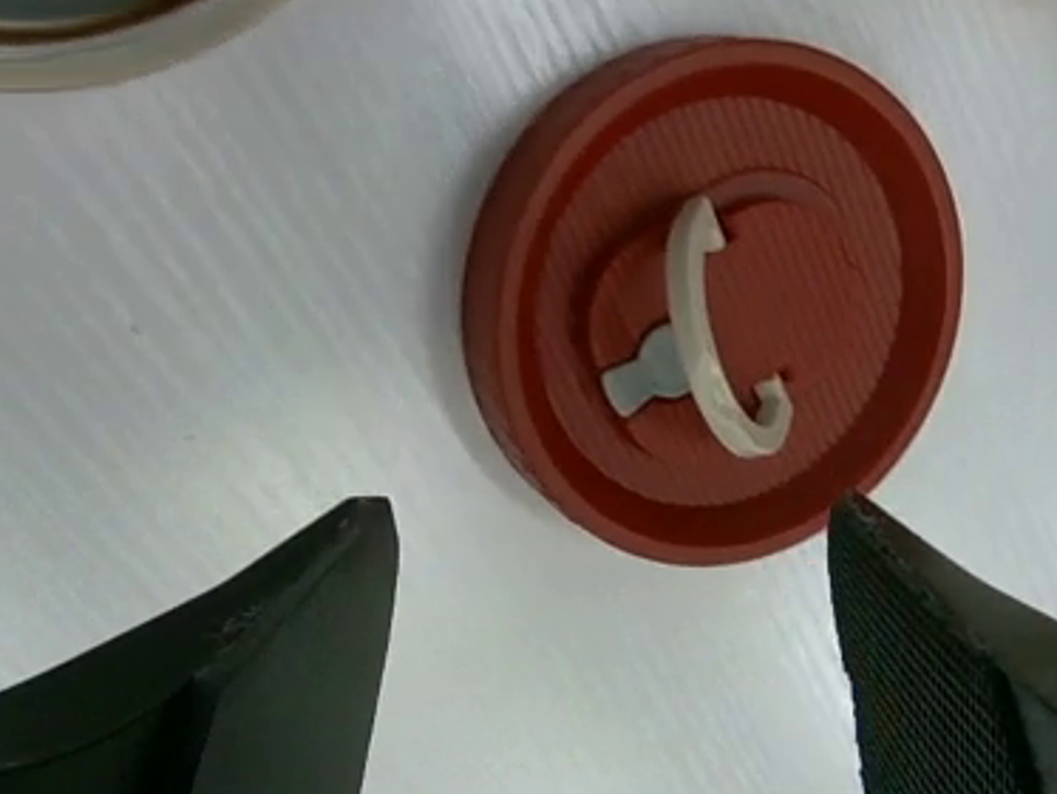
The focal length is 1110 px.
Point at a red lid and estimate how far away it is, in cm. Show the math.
Pixel: (641, 355)
Endpoints: (712, 41), (712, 562)
Span in pixels = 562 - 41 = 521 px
Physical span ≈ 11.2 cm
Depth = focal length · physical span / span in pixels = 1110 · 11.2 / 521 = 23.9 cm
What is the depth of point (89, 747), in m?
0.067
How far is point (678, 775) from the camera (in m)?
0.283
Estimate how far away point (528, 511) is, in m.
0.247
